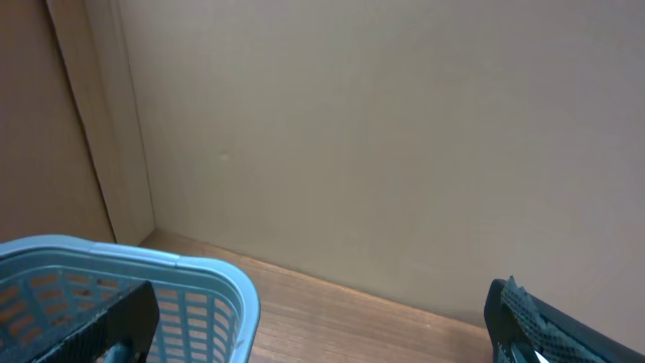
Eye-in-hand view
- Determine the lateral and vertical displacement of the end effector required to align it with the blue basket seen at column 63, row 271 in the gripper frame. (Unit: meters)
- Left: 0.303 meters / down: 0.188 meters.
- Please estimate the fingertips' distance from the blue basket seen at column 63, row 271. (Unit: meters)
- About 0.420 meters.
